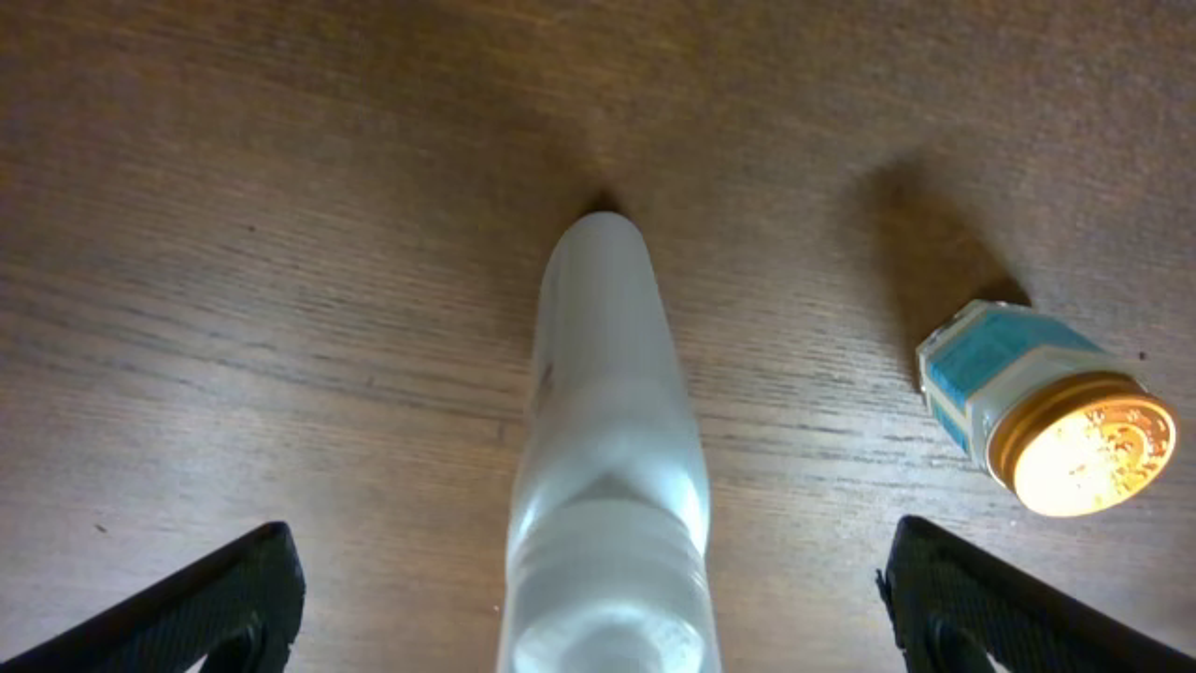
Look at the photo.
Does a 8 centimetres opening suffice to grasp the container @ <1043, 408> across its width?
Answer:
yes
What is the distance between the camera and the container @ <1043, 408>?
Answer:
~14.5 centimetres
